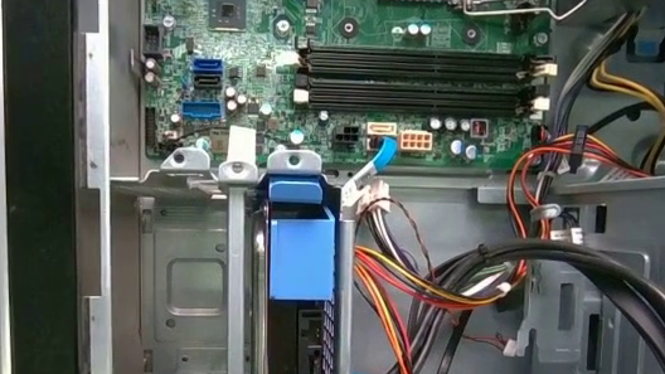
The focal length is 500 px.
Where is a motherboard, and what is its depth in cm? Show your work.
Position in the image: (328, 47)
Edges: (142, 52), (545, 57)
Size in the image = √((545 - 142)² + (57 - 52)²) = 403 px
Physical size ≈ 23.6 cm
Depth = focal length × physical size / size in the image = 500 × 23.6 / 403 = 29.3 cm
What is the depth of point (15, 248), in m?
0.139
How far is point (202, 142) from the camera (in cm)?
28.7
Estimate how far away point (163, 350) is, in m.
0.315
